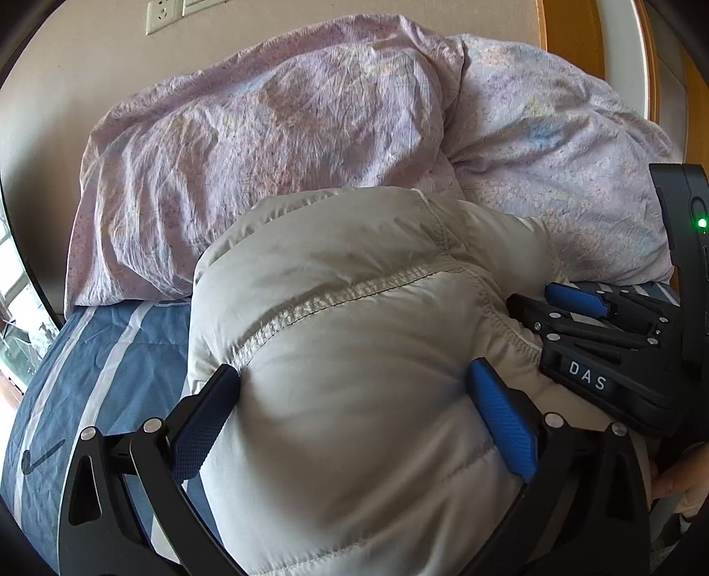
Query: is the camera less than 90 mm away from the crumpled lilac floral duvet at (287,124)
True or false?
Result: false
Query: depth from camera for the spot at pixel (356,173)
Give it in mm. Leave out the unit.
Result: 239
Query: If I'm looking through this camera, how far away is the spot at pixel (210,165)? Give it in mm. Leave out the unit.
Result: 234
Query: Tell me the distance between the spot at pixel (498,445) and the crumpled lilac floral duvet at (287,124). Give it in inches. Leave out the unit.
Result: 11.1
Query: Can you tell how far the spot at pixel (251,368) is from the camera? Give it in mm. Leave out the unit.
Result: 109
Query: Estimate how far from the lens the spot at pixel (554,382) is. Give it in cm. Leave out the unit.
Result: 10.3
